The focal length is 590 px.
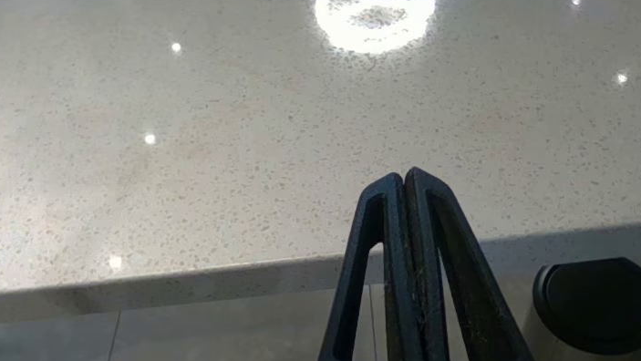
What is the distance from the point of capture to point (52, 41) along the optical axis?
0.629 metres

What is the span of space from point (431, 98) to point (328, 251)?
17.2 cm

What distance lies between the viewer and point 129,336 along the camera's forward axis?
1.301 m

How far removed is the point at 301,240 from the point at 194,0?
14.50 inches

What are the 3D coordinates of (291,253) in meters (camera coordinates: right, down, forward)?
(-0.019, 0.050, 0.387)

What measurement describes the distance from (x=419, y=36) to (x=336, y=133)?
147 mm

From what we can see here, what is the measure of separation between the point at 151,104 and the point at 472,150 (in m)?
0.283

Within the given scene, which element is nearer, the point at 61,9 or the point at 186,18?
the point at 186,18

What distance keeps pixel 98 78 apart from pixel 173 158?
0.154m

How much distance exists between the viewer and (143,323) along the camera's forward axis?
1.319 meters

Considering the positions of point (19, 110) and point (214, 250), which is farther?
point (19, 110)

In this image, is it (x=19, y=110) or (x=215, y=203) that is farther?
(x=19, y=110)

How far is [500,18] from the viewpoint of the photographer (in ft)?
1.797

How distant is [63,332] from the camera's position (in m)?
1.334

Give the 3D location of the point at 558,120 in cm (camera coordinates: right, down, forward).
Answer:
(18.3, -4.5, 44.1)

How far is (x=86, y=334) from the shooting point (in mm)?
1322

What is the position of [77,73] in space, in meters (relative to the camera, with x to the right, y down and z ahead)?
(-0.233, -0.101, 0.581)

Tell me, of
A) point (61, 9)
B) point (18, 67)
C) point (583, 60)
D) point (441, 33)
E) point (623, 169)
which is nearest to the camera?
point (623, 169)

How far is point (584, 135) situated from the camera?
42.7cm

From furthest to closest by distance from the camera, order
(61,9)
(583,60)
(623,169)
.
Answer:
(61,9) > (583,60) > (623,169)

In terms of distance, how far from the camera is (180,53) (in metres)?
0.579

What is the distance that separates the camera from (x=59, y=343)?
1315mm

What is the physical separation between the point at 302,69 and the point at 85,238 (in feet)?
0.765
